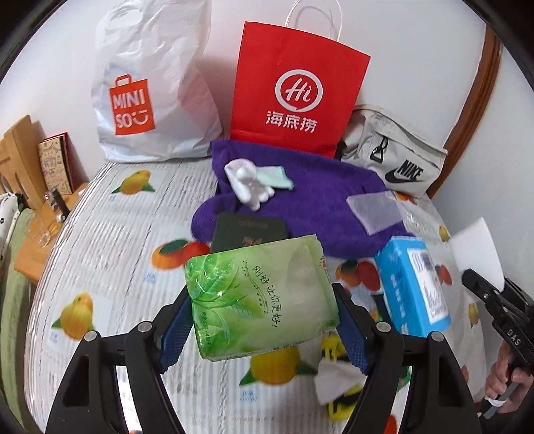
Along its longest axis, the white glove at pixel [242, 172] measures 3 in.
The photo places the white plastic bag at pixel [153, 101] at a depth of 9 in.
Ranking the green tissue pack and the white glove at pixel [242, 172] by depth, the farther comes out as the white glove.
